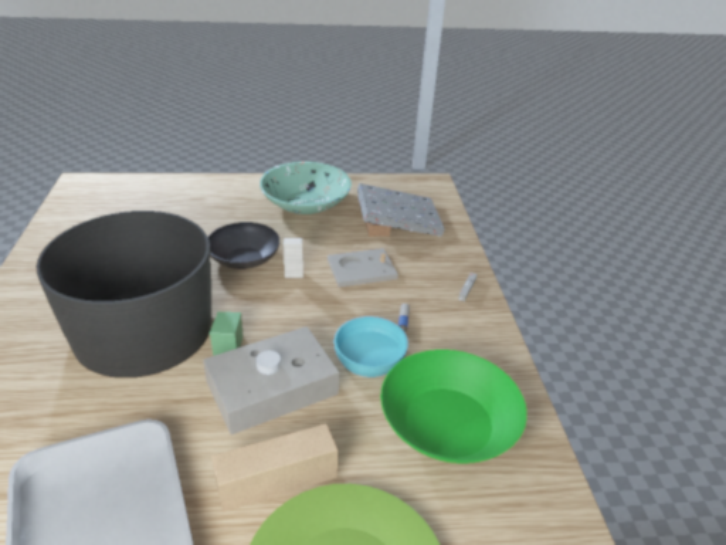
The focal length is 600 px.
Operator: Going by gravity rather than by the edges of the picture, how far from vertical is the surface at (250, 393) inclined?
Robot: 90 deg.
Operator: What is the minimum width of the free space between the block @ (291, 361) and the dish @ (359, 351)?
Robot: 2.2 centimetres.
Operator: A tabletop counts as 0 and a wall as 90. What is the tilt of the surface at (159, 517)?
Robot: 0 deg.
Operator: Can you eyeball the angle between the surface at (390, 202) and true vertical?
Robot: 76 deg.
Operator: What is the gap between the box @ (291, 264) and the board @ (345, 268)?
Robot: 4.8 centimetres.
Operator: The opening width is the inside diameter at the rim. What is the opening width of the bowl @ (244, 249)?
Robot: 11.9 centimetres.
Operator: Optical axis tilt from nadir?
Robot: 54 deg.
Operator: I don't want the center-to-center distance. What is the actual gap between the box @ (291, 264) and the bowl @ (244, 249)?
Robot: 1.9 centimetres.
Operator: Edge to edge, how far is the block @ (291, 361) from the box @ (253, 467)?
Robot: 6.0 centimetres.
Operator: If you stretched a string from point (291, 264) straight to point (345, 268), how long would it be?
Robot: 9.0 centimetres.
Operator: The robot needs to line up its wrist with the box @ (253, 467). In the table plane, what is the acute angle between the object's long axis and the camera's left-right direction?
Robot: 21 deg.
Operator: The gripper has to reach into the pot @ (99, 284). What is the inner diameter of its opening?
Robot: 20.6 centimetres.
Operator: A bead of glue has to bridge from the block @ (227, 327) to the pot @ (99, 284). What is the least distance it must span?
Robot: 1.1 centimetres.
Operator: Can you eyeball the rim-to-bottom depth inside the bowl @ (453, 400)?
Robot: 3.9 centimetres.
